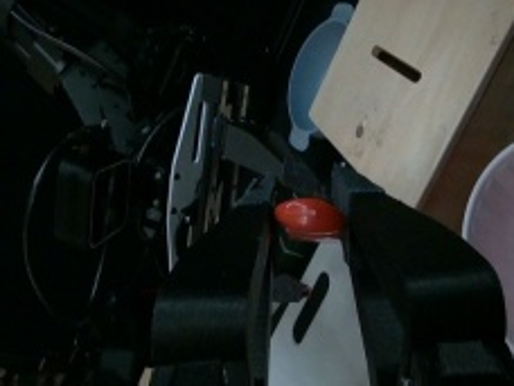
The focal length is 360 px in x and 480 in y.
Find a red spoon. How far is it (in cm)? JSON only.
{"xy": [309, 220], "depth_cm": 10.9}
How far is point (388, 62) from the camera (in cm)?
34.1
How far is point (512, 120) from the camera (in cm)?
30.1
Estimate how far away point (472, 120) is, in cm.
27.4
